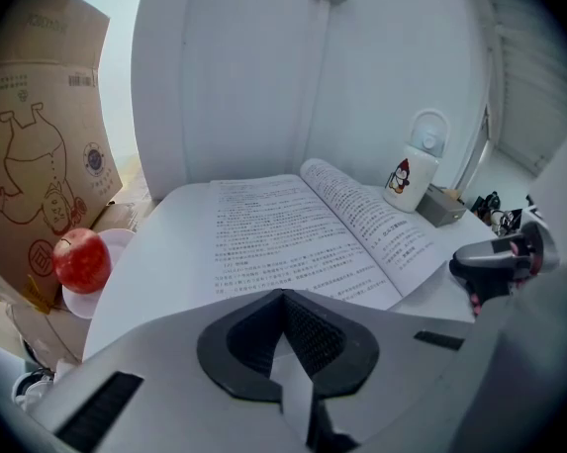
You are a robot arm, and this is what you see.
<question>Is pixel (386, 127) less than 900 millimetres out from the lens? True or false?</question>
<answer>True</answer>
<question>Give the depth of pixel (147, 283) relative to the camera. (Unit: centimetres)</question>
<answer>About 9.6 centimetres</answer>
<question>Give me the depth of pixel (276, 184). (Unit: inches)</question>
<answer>About 9.9 inches</answer>
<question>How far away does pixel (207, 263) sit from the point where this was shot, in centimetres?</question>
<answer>About 12.4 centimetres</answer>
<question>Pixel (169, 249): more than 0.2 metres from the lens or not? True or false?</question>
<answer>False</answer>
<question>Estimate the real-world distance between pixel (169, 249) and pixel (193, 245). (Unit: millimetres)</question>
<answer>About 25 millimetres</answer>
